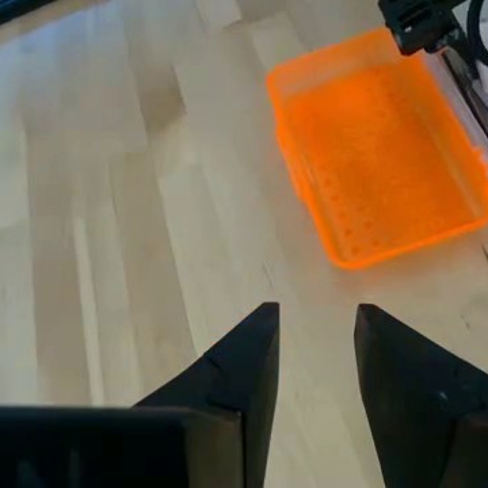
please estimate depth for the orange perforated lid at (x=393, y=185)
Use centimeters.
37.1 cm
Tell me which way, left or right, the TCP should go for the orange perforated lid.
right
